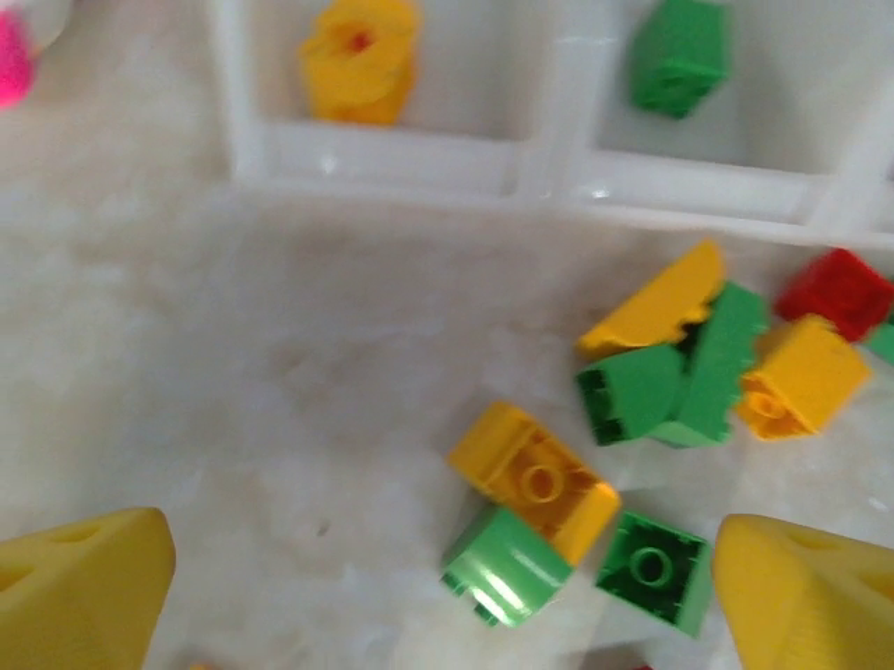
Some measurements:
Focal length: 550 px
- Of the green brick near (680, 59) and the yellow lego near (507, 457), which would the gripper's fingertips have to travel farther to reach?
- the green brick
- Looking from the gripper camera, is the green lego near (657, 568) or the red lego near (840, 289) the one closer to the fingertips?
- the green lego
